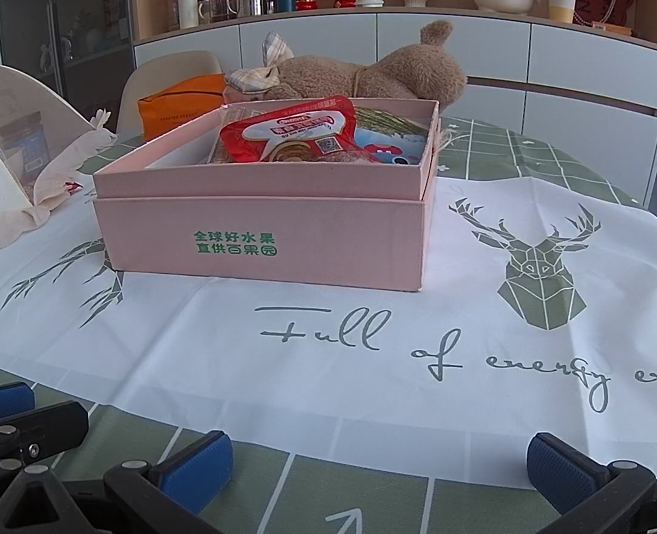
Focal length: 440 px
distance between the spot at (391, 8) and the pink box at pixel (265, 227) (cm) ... 114
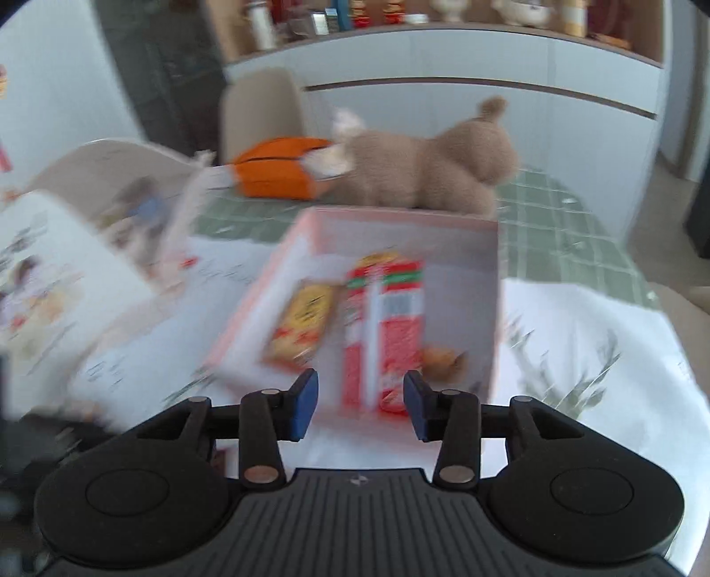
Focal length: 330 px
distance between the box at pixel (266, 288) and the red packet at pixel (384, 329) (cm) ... 11
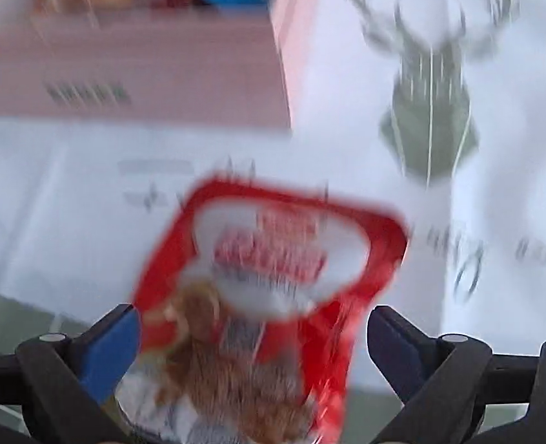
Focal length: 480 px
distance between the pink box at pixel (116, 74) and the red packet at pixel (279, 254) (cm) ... 11
